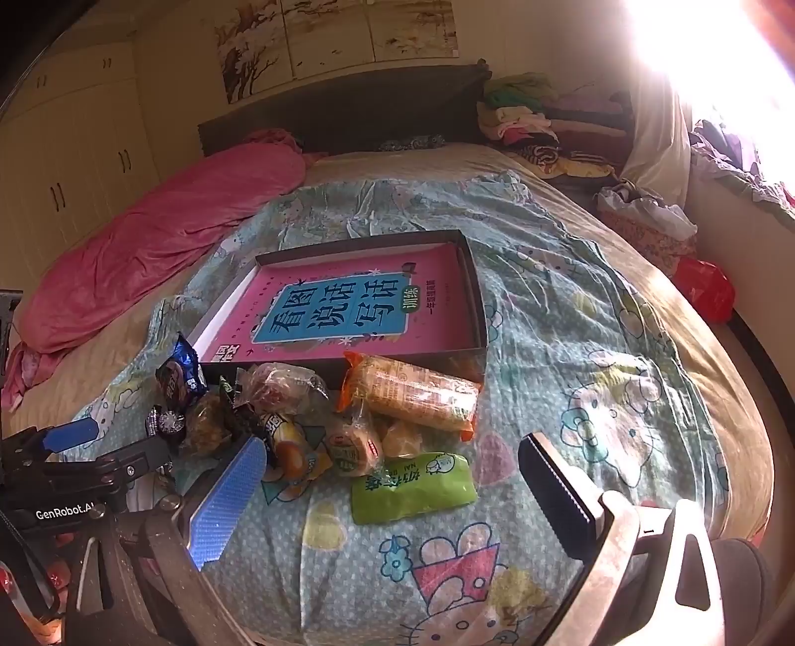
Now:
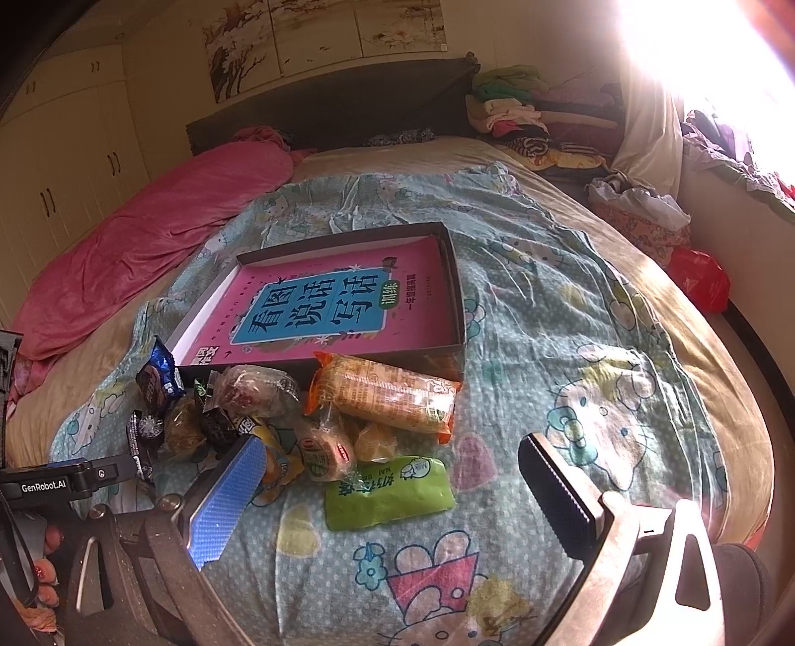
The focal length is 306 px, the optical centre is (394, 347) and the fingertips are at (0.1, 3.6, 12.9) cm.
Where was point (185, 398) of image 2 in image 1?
[208, 394]
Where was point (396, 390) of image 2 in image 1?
[423, 389]
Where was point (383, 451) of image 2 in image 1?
[409, 447]
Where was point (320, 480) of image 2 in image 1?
[348, 475]
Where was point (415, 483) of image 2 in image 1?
[440, 478]
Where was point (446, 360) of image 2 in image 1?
[467, 362]
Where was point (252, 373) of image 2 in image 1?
[282, 371]
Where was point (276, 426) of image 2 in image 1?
[302, 423]
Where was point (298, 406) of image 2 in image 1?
[327, 404]
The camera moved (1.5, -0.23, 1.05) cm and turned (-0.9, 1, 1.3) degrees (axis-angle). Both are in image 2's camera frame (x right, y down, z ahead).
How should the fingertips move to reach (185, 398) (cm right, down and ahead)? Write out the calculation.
In image 1: (208, 394)
Lens distortion: too large to triangulate
Depth ≈ 20.6 cm
Right of the camera ≈ -17.2 cm
Down from the camera ≈ 4.1 cm
Offset = (right, down, depth) − fingertips = (-17.2, 4.1, 20.6) − (0.1, 3.6, 12.9) = (-17.3, 0.5, 7.7) cm
Is that point where the fingertips would close? no
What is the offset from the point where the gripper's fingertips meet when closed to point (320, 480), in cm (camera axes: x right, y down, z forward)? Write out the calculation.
In image 1: (348, 475)
Lens distortion: too large to triangulate
Depth ≈ 16.9 cm
Right of the camera ≈ -4.5 cm
Down from the camera ≈ 8.0 cm
Offset = (right, down, depth) − fingertips = (-4.5, 8.0, 16.9) − (0.1, 3.6, 12.9) = (-4.6, 4.4, 4.0) cm
Is that point where the fingertips would close? no
